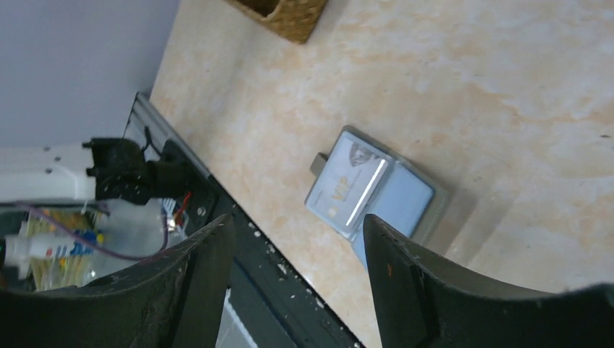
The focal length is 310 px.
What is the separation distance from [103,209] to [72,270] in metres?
0.177

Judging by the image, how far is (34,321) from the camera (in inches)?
1.65

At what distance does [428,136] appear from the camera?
0.287 m

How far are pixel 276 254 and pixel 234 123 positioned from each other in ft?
0.676

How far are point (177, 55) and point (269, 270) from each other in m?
0.457

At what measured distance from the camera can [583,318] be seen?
0.120 ft

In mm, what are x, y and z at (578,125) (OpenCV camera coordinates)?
(193, -36, 219)

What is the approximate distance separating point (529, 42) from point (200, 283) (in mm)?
287

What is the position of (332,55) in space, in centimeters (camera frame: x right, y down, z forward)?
(3.0, -14.0, 36.4)

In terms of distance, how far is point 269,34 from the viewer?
43.8 centimetres

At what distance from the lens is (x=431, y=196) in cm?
23.9

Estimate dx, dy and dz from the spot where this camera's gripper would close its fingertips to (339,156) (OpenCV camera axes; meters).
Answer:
(0.037, -0.040, 0.177)

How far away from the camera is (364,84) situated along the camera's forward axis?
1.095ft

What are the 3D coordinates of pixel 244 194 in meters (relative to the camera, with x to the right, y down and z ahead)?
(-0.090, 0.026, 0.449)

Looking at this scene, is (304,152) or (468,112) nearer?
(468,112)

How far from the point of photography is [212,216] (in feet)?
1.610

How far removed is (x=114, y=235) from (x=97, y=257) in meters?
0.116

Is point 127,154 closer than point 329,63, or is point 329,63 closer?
point 329,63

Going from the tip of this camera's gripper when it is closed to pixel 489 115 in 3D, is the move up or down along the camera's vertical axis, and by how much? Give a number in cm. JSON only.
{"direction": "up", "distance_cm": 7.0}

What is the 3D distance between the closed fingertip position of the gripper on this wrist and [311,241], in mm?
224

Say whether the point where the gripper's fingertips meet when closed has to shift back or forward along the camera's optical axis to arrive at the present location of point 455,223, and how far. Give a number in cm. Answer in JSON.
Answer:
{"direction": "forward", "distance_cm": 11.8}

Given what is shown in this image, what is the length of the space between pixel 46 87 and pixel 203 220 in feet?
1.407

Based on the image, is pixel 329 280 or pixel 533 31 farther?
pixel 329 280

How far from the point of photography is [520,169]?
24.0 cm

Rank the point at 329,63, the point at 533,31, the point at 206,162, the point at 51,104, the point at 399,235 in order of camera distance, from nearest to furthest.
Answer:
the point at 399,235, the point at 533,31, the point at 329,63, the point at 206,162, the point at 51,104

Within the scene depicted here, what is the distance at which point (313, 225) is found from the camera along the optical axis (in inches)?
14.40

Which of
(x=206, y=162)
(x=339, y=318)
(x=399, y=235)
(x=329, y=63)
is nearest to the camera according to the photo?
(x=399, y=235)
